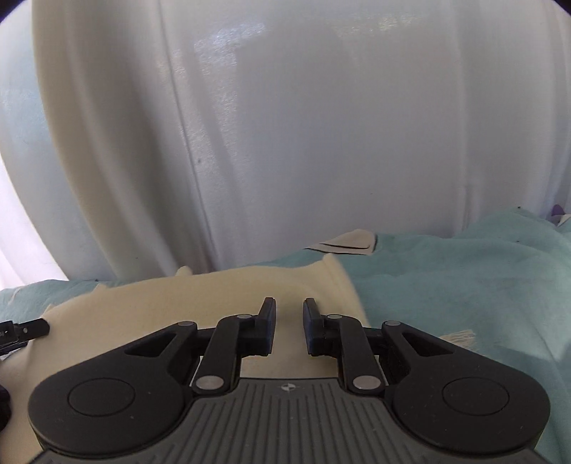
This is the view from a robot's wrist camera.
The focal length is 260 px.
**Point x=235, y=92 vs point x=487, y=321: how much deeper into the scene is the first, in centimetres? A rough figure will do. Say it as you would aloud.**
twelve centimetres

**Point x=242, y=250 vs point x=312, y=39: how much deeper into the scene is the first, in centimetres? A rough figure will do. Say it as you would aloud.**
fourteen centimetres

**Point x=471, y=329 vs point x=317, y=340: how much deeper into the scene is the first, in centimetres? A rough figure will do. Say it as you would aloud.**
four centimetres

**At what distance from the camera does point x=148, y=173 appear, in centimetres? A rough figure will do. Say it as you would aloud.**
twenty-eight centimetres

